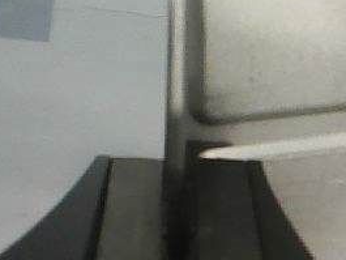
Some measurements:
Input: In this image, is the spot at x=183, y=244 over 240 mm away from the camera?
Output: no
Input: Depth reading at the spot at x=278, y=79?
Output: Depth: 156 mm.
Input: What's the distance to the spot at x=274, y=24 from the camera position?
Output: Maybe 153 mm.
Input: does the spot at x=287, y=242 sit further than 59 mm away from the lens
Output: yes
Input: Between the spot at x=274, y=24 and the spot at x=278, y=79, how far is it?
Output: Around 13 mm, point to point.
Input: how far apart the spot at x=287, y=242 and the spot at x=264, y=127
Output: Approximately 62 mm.
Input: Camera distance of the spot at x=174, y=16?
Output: It's roughly 139 mm from the lens.
